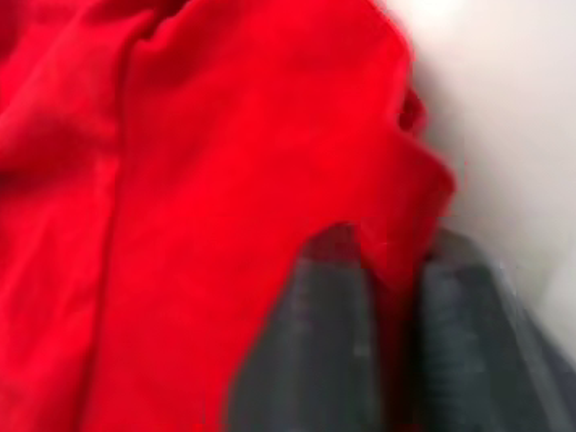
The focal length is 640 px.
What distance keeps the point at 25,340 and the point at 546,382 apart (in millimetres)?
115

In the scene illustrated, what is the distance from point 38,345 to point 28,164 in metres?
0.048

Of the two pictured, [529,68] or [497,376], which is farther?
[529,68]

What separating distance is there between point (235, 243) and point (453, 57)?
0.053 meters

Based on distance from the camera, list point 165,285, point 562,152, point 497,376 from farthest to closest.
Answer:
point 165,285 > point 562,152 > point 497,376

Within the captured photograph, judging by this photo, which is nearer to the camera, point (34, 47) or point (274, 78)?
point (274, 78)

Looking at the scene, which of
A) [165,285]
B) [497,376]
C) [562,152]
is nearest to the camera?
[497,376]

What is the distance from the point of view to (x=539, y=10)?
0.347 feet

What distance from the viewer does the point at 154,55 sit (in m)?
0.146

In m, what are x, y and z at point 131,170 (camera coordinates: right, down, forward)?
(-0.036, -0.010, 0.147)

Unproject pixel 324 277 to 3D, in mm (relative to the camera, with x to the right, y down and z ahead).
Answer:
(4, 7, 71)

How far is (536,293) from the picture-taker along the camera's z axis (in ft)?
0.287

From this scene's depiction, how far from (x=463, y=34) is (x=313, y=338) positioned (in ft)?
0.234

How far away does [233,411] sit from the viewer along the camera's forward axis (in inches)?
2.47

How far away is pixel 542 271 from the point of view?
88mm

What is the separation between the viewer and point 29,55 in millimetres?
189

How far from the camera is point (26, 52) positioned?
190mm

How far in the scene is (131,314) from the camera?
0.131 metres

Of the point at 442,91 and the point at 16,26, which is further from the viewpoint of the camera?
the point at 16,26

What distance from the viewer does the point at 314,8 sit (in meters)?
0.132

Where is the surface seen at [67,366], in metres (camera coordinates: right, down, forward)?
(-0.045, 0.031, 0.133)

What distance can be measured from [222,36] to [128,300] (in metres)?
0.061
